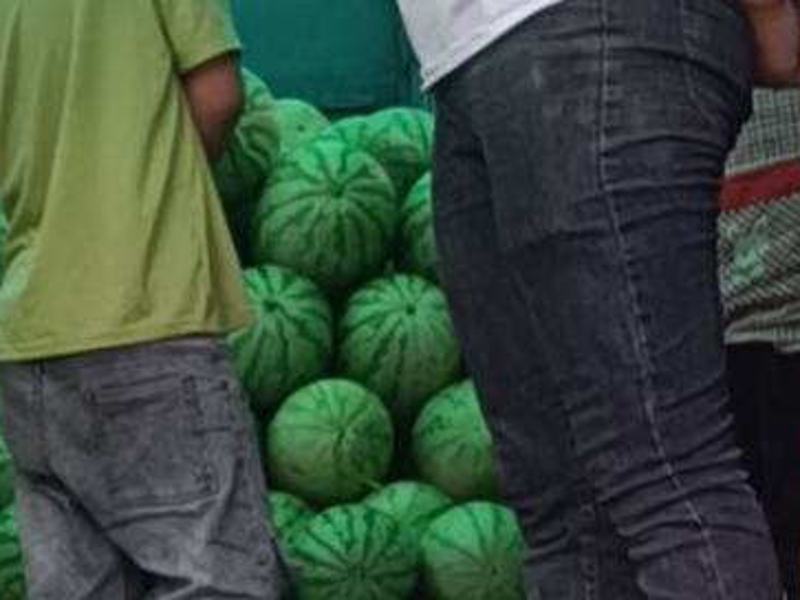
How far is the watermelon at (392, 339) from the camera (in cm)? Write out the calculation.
Endpoints: (401, 273), (401, 424)
True span ≈ 27.8 cm
Apparent span = 424 − 273 = 151 px
Focal length ≈ 3070 px
Depth = focal length × true span ÷ apparent span = 3070 × 27.8 ÷ 151 = 565.2 cm
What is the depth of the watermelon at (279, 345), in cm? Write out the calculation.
Endpoints: (283, 270), (264, 422)
True span ≈ 28.2 cm
Apparent span = √((283 − 264)² + (422 − 270)²) = 153 px
Depth = focal length × true span ÷ apparent span = 3070 × 28.2 ÷ 153 = 565.8 cm
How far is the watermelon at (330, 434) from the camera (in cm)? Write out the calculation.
Endpoints: (327, 376), (327, 506)
True span ≈ 23.7 cm
Apparent span = 506 − 376 = 130 px
Depth = focal length × true span ÷ apparent span = 3070 × 23.7 ÷ 130 = 559.7 cm
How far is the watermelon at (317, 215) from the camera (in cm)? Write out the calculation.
Endpoints: (333, 127), (333, 302)
True span ≈ 32.4 cm
Apparent span = 302 − 127 = 175 px
Depth = focal length × true span ÷ apparent span = 3070 × 32.4 ÷ 175 = 568.4 cm
